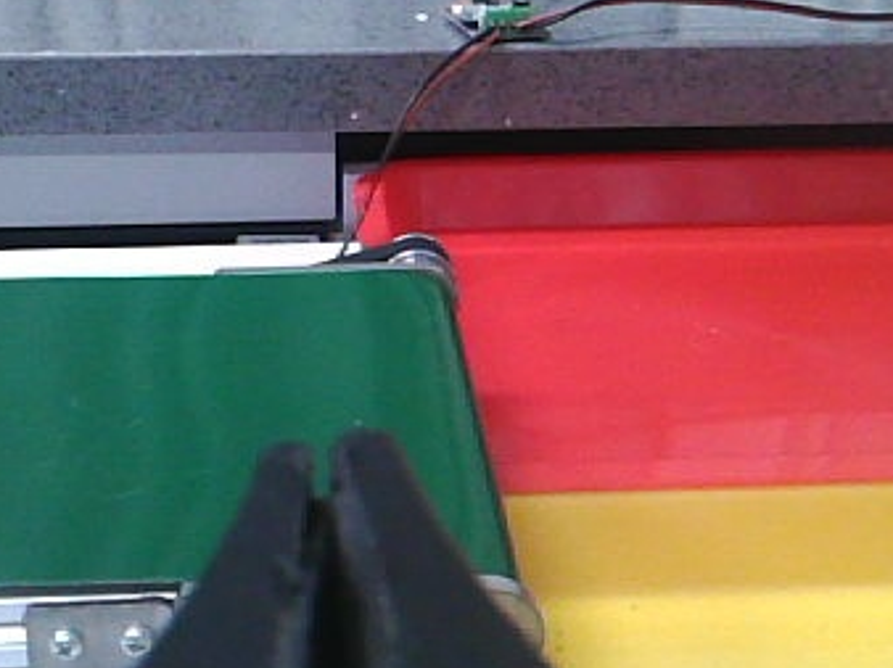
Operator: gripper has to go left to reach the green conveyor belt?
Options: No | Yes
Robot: Yes
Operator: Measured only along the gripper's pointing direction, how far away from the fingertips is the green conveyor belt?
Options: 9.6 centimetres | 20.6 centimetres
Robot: 20.6 centimetres
